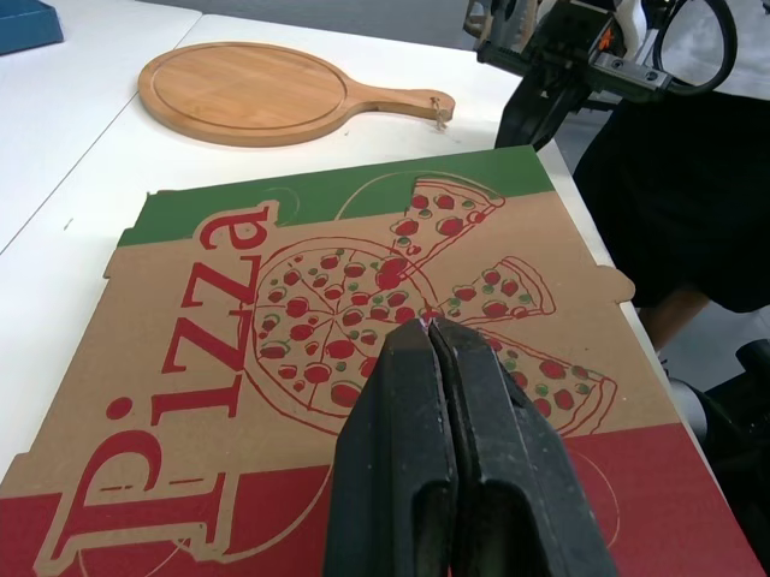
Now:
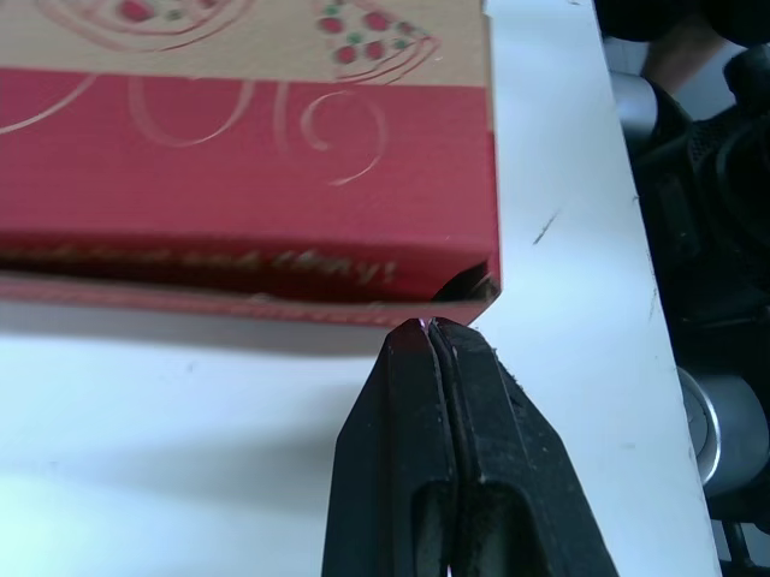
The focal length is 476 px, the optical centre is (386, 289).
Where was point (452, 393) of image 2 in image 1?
on the gripper
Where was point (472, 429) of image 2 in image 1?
on the gripper
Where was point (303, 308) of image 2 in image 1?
out of view
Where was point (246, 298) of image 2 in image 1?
out of view
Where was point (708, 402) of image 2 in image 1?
out of view
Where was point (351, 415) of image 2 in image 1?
on the gripper
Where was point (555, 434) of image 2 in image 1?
on the gripper
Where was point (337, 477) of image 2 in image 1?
on the gripper
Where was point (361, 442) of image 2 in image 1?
on the gripper
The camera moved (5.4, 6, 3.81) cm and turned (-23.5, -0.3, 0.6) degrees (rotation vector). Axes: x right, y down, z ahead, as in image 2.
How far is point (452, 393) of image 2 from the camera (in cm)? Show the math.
Match in image 1: it moves with the camera, so can't triangulate
Estimated depth ≈ 6.7 cm
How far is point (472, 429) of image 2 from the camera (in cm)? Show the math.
Match in image 1: it moves with the camera, so can't triangulate
Estimated depth ≈ 6.3 cm
